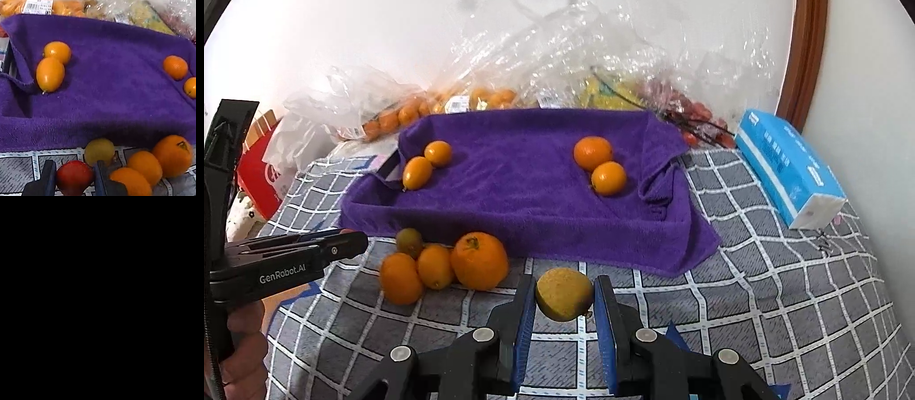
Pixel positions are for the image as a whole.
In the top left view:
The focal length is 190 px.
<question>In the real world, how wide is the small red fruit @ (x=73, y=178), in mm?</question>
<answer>About 21 mm</answer>
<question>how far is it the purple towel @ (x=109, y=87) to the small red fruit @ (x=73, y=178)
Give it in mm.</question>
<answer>About 156 mm</answer>
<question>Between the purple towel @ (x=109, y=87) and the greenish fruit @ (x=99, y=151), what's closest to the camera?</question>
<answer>The greenish fruit</answer>
